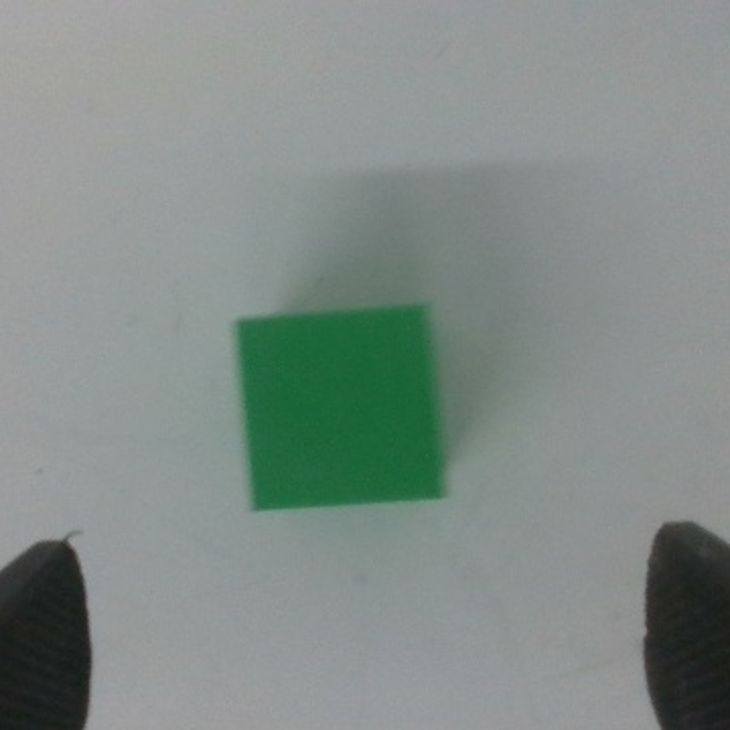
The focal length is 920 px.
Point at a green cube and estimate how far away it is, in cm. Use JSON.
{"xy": [341, 402], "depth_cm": 22.3}
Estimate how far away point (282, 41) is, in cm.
27.8
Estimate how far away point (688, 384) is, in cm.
26.6
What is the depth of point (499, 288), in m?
0.271
